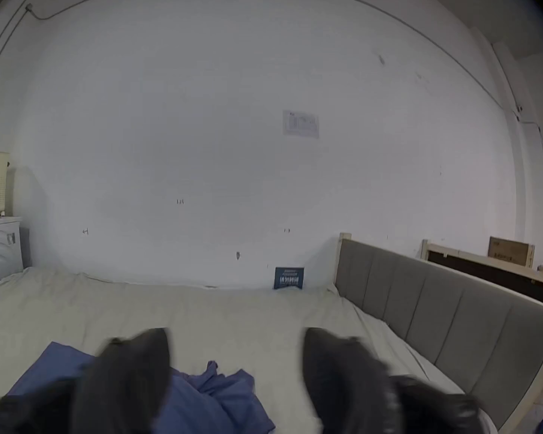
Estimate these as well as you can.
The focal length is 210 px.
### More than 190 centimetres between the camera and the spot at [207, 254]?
no

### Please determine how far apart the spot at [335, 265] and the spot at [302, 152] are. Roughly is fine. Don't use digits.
seventy centimetres

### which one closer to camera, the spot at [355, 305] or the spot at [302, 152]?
the spot at [355, 305]

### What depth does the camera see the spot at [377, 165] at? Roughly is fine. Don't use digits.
one hundred thirty-five centimetres

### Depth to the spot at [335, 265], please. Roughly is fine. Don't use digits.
one hundred twenty-two centimetres

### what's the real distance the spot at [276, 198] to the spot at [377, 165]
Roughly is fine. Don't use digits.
seventy-six centimetres

